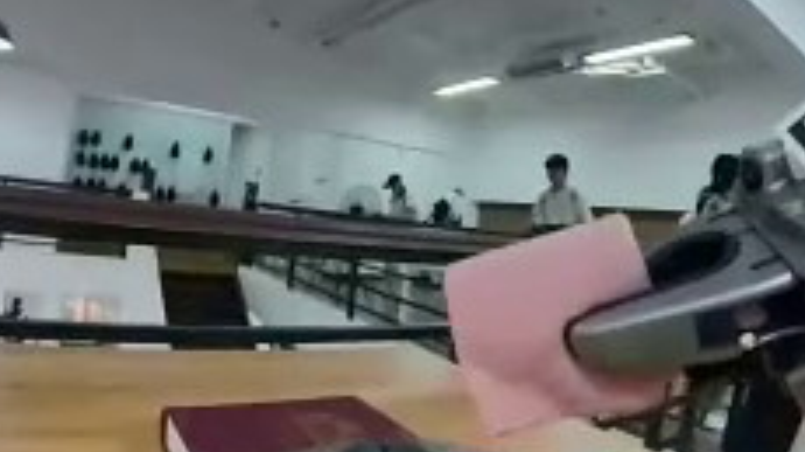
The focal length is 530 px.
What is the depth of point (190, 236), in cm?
89.0
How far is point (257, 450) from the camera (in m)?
0.422
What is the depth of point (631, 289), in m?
0.246
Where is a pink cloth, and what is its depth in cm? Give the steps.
Pixel: (512, 299)
Opposite edges: (538, 239), (567, 416)
Apparent size = √((567 − 538)² + (416 − 239)²) = 179 px
Real size ≈ 9.0 cm
Distance = focal length × real size / apparent size = 530 × 9.0 / 179 = 26.6 cm
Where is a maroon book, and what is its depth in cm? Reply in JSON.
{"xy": [208, 439], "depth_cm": 42.5}
